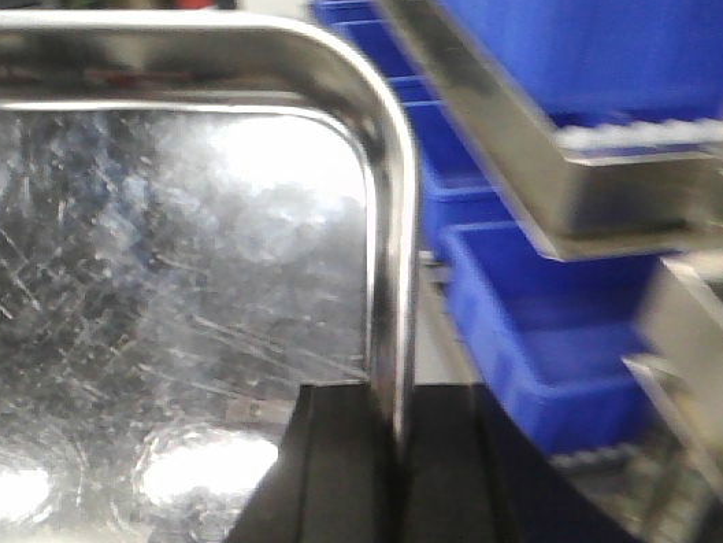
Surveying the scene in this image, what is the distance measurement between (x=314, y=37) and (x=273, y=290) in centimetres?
6.4

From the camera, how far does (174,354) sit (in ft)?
0.578

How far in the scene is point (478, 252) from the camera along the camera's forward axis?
1.029 meters

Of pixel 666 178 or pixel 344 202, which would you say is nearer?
pixel 344 202

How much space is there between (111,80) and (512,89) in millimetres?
533

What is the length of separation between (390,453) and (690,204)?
56.1 cm

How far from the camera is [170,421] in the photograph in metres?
0.174

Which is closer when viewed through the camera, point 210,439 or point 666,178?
point 210,439

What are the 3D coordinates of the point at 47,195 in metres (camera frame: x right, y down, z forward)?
(-0.081, -0.020, 0.178)

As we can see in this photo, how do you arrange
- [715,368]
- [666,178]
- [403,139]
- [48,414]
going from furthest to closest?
[666,178] > [715,368] > [48,414] > [403,139]

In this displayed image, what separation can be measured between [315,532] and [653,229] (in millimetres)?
574

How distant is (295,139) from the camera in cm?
16.8

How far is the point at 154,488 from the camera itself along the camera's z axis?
170mm

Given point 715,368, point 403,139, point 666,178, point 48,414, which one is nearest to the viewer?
point 403,139

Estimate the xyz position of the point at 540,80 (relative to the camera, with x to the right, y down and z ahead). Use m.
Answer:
(0.170, -0.182, 0.634)

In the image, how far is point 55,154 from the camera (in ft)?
0.579

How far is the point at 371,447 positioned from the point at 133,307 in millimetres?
102

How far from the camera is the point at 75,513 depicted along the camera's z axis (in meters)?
0.169

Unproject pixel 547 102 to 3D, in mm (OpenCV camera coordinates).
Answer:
(178, -162, 640)

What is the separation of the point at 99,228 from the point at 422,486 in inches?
4.89

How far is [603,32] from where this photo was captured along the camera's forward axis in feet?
1.997

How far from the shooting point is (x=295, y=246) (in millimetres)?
172

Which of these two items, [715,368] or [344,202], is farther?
[715,368]
